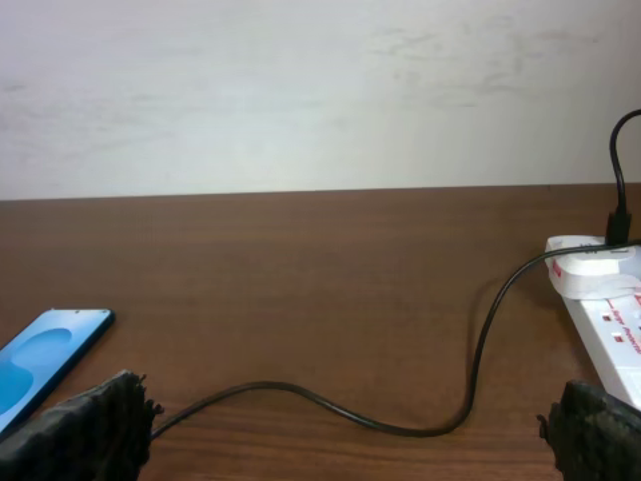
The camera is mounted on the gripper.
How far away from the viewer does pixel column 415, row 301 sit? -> About 39.3 cm
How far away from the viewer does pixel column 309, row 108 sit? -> About 58.6 cm
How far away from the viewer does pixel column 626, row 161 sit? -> About 54.8 cm
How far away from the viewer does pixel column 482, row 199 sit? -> About 56.1 cm
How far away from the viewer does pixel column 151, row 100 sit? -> About 61.8 cm
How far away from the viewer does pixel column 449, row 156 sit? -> About 58.7 cm
